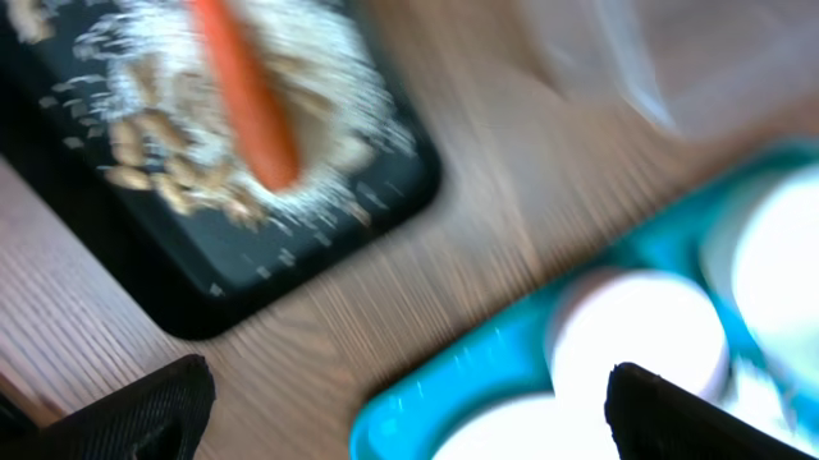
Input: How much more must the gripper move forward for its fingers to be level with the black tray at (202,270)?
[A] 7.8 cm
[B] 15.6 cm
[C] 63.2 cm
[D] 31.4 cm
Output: [B] 15.6 cm
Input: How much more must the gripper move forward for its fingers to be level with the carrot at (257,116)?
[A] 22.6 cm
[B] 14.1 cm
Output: [B] 14.1 cm
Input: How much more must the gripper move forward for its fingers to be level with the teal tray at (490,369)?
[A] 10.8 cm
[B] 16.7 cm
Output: [B] 16.7 cm
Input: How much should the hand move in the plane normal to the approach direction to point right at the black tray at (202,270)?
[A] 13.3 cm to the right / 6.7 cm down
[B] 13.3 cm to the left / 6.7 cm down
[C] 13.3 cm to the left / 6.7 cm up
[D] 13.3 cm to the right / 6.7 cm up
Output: [B] 13.3 cm to the left / 6.7 cm down
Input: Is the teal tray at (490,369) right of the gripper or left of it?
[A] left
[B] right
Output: [B] right
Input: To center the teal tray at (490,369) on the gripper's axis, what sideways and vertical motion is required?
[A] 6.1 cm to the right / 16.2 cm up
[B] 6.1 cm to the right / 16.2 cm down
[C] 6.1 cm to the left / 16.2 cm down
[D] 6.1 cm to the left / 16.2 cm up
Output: [B] 6.1 cm to the right / 16.2 cm down
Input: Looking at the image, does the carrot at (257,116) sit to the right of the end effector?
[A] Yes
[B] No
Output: [B] No
